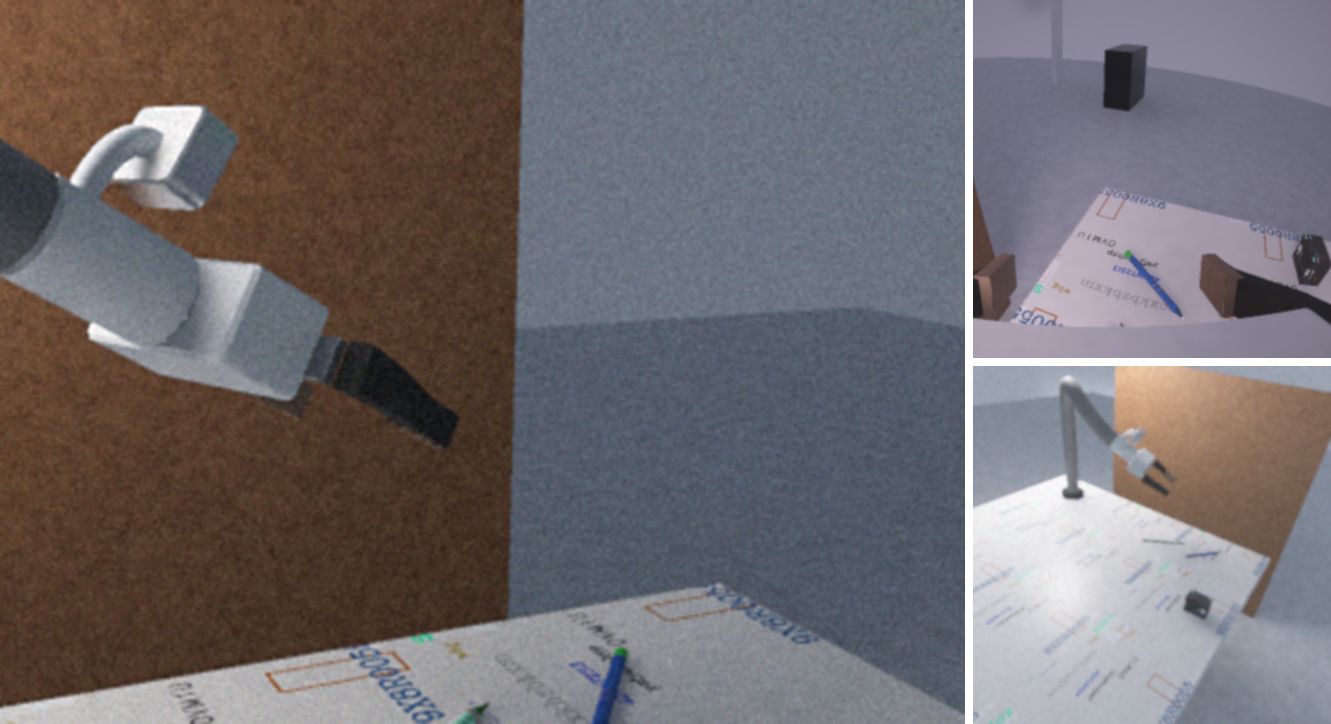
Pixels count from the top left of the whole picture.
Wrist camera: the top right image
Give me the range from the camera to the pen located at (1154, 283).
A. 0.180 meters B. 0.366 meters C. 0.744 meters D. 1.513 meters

B.

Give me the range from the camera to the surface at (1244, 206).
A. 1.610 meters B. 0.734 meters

A.

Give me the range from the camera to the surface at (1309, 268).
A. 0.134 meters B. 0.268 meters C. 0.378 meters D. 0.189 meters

C.

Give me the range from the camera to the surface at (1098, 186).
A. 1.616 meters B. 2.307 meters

A.

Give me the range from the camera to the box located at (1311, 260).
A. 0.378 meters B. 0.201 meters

A.

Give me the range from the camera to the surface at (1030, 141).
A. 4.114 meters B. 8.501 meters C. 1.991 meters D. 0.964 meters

C.

